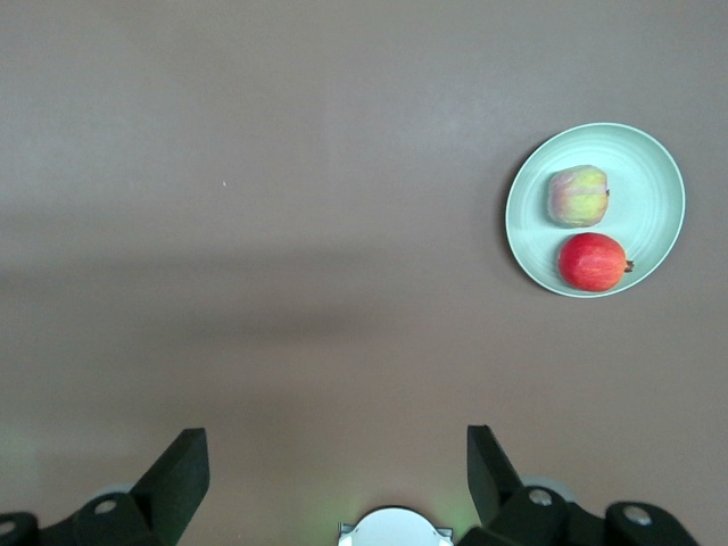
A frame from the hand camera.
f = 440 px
Someone mistakenly called the smaller of these two the bigger one. Which did they call bigger, the green plate at (645, 213) or the yellow-green fruit at (577, 188)?
Answer:
the yellow-green fruit
Sorting the image centre and the yellow-green fruit at (577, 188) by x ascending, which comes first, the object or the centre?
Answer:
the centre
The yellow-green fruit at (577, 188) is bigger than the green plate at (645, 213) in real life: true or false?
Answer:
false
